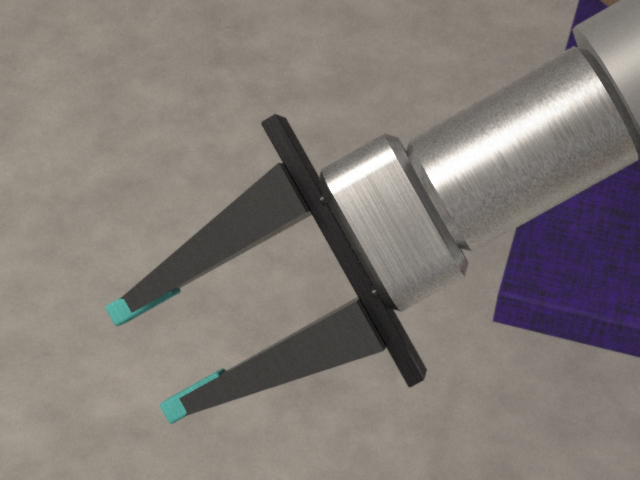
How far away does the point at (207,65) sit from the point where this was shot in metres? I'd say 2.02 meters.
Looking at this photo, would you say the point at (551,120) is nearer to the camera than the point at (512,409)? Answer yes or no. Yes
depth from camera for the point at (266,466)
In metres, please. Its depth is about 1.58 meters.
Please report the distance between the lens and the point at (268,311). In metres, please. It's 1.72 meters away.
